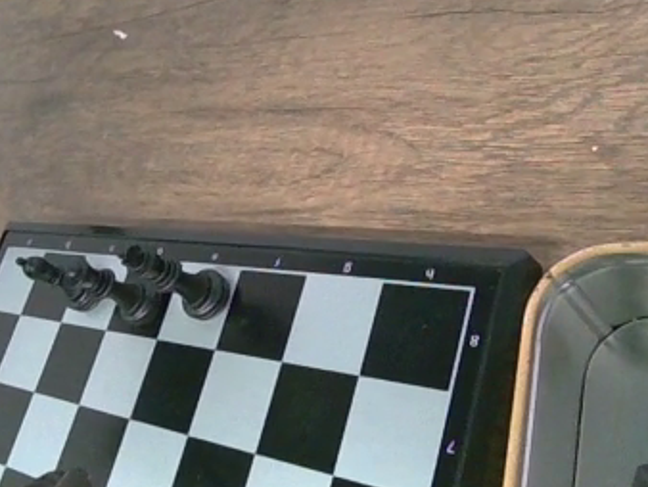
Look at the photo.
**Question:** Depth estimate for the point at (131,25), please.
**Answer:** ~43.5 centimetres

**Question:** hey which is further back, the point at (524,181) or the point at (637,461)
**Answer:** the point at (524,181)

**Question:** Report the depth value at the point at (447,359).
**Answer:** ~22.4 centimetres

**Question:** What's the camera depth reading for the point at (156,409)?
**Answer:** ~28.0 centimetres

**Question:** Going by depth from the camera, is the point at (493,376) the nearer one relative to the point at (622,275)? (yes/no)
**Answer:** no

